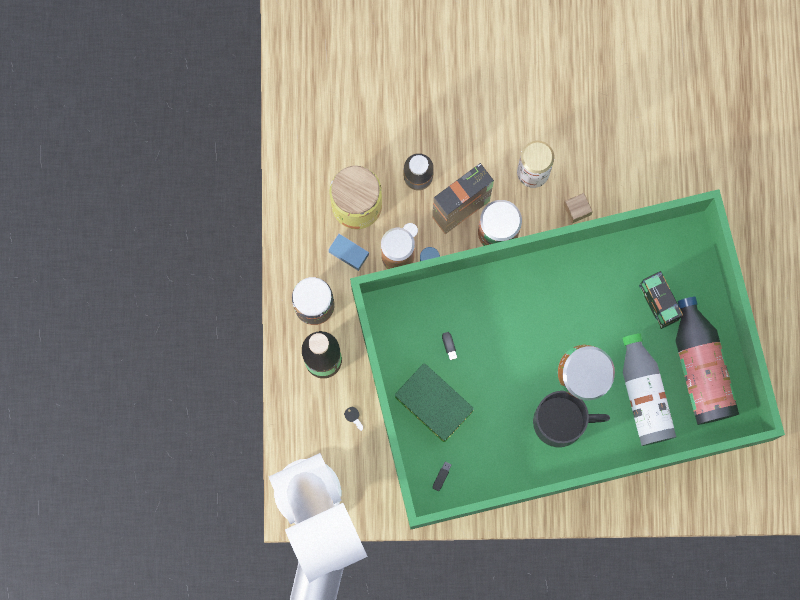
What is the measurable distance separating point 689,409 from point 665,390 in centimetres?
4.9

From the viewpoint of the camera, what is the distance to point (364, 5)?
13.047 feet

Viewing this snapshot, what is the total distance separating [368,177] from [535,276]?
0.333 m

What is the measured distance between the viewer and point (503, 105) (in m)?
3.954

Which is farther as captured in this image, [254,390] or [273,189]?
[254,390]

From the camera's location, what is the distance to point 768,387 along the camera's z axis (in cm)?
377.0

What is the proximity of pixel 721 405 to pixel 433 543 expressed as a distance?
103.5cm

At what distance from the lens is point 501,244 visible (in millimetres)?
3801

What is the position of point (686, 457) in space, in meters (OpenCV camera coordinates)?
(0.445, 0.245, 3.755)

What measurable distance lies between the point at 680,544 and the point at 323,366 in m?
1.219

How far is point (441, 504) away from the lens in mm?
3862

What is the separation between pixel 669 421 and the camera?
12.575 ft

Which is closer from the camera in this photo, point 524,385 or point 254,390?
point 524,385

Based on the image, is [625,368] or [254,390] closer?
[625,368]

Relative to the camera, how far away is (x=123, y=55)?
4.832 m

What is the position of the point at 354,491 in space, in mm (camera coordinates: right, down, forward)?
(-73, 307, 3868)

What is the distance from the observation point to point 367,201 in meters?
3.786

